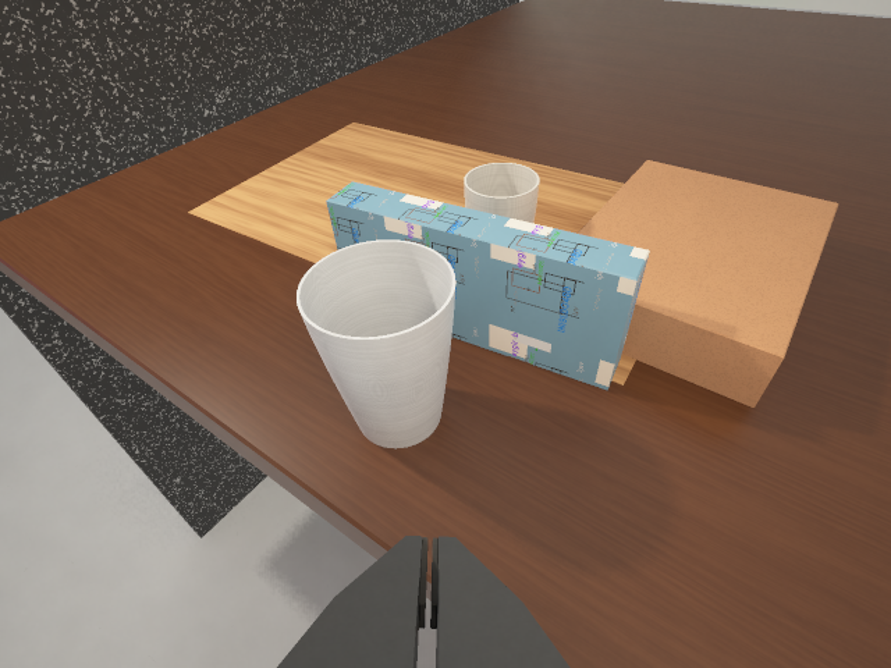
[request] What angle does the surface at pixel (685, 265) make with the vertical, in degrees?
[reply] 90
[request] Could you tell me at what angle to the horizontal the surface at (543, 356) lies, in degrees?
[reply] 90
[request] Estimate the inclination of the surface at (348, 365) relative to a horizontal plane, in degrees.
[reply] 84
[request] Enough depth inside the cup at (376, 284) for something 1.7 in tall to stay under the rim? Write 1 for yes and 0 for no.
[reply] 1
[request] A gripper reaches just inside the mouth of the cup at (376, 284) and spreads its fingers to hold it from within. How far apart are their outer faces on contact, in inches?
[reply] 2.7
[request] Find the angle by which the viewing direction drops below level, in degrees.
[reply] 44
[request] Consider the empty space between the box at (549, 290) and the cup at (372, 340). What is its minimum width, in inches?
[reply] 1.3
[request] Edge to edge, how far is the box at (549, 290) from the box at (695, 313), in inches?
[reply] 0.2
